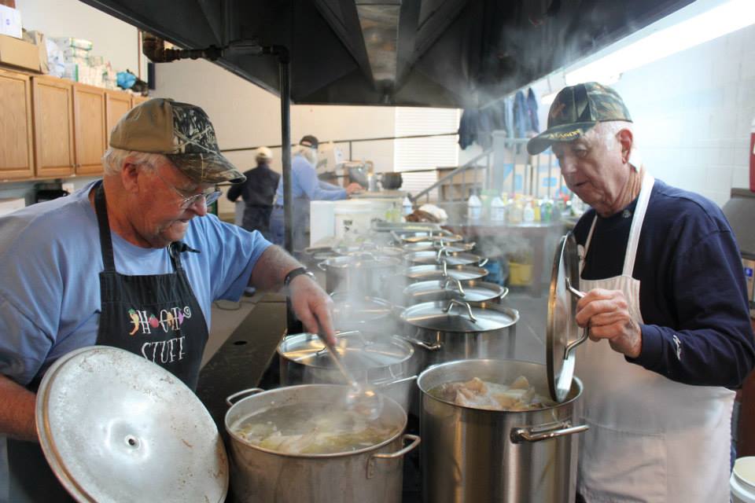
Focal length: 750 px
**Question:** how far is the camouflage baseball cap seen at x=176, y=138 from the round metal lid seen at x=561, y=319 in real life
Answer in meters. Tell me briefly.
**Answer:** It's about 0.86 metres.

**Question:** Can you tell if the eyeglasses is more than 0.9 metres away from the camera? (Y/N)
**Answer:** Y

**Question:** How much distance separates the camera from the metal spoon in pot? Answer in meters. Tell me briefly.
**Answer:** The metal spoon in pot sits about 1.54 metres away.

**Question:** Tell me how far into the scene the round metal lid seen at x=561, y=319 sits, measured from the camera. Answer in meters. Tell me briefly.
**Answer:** I'd say 1.44 metres.

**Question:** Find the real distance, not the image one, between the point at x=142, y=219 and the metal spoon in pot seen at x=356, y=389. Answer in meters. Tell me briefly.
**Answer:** Looks like 0.58 metres.

